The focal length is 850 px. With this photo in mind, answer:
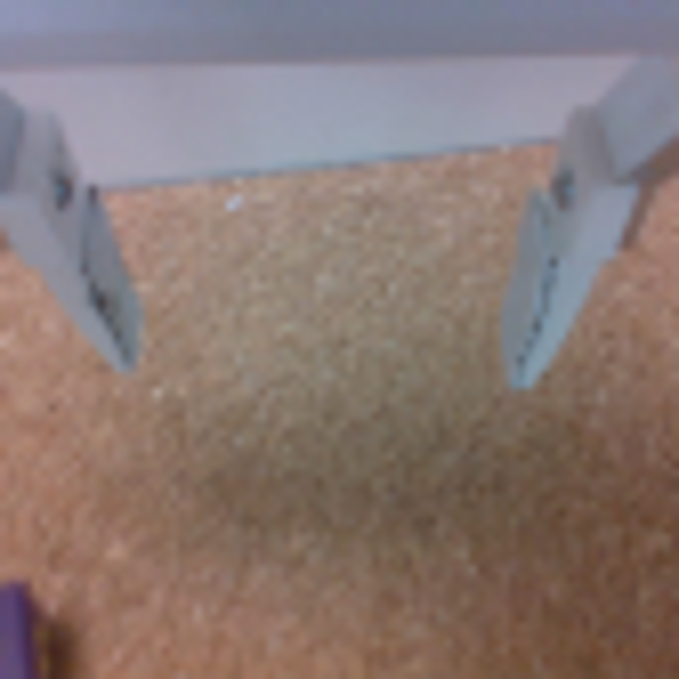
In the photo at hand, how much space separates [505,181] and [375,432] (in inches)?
5.57

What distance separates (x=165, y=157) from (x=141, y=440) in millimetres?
135

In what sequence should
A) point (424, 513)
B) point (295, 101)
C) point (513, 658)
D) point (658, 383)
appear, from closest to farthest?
point (513, 658)
point (424, 513)
point (658, 383)
point (295, 101)

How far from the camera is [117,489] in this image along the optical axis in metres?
0.288

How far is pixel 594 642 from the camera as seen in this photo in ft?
0.863

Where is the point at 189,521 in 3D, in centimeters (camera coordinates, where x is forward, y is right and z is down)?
(28.1, -5.2, 6.0)

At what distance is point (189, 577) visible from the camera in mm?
270

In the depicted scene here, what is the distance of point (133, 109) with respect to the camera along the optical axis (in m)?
0.360

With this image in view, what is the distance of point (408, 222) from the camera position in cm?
36.4

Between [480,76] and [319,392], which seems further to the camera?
[480,76]

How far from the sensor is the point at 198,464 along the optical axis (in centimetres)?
29.4

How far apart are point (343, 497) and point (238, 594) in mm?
47

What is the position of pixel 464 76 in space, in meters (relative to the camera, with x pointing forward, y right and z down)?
(0.357, 0.049, -0.110)

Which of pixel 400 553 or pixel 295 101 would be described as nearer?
pixel 400 553

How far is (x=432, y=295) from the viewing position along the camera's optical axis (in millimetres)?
341

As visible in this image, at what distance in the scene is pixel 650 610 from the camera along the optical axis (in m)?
0.269

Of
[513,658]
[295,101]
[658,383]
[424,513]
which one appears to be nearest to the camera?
[513,658]

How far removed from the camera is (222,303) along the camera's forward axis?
0.335 meters

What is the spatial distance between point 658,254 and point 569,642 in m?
0.169

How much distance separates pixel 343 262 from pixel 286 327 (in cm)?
4.0

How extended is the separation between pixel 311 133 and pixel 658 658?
24.1 centimetres

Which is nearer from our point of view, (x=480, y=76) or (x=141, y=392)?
(x=141, y=392)

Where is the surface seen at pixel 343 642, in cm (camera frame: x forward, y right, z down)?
(26.0, -0.1, 9.2)
